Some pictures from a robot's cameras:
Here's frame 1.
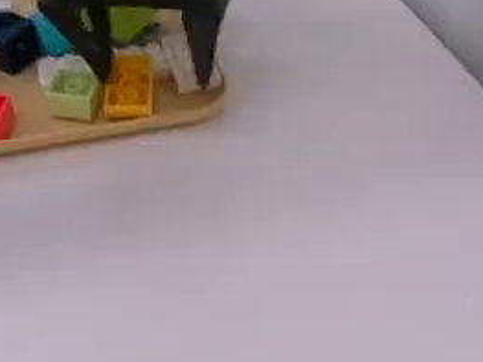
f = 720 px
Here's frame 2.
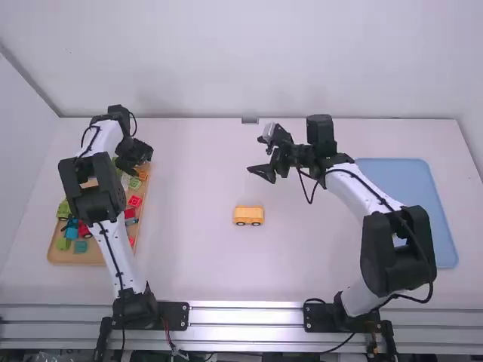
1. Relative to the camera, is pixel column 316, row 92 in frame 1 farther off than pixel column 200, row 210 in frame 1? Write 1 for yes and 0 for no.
1
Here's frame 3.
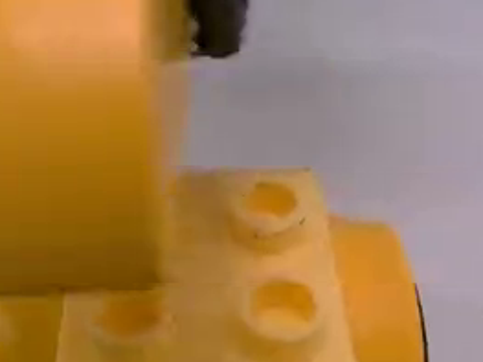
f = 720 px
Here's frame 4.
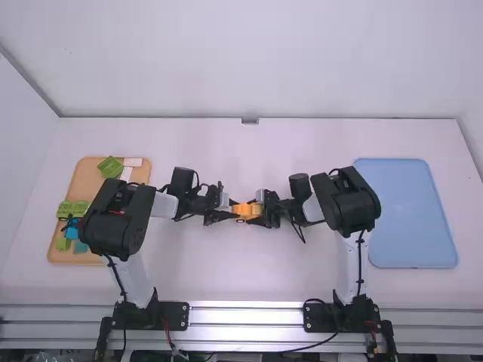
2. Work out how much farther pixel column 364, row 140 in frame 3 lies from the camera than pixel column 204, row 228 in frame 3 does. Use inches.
About 3.2 inches
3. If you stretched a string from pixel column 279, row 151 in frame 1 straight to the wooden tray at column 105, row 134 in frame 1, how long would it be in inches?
About 4.7 inches
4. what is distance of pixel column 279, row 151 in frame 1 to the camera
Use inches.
About 19.7 inches
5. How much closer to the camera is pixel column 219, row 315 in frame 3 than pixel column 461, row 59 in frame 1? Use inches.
21.7 inches
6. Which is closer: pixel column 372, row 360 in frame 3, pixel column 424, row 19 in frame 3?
Pixel column 372, row 360 in frame 3
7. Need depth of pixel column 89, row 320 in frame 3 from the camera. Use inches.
About 3.0 inches
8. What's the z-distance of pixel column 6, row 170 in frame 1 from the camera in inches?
About 18.8 inches
